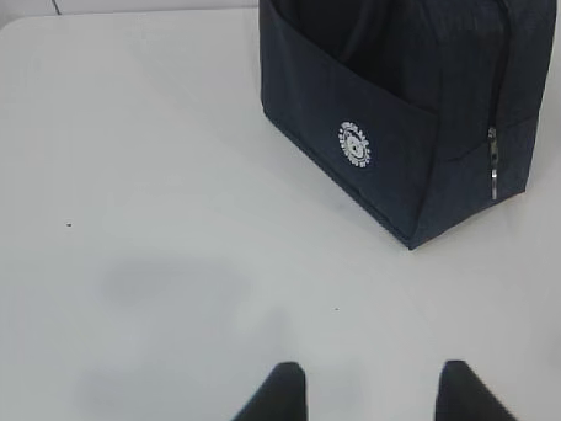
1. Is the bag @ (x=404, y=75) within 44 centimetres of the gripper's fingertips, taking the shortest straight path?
yes
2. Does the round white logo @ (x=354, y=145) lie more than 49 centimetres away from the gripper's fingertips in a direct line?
no
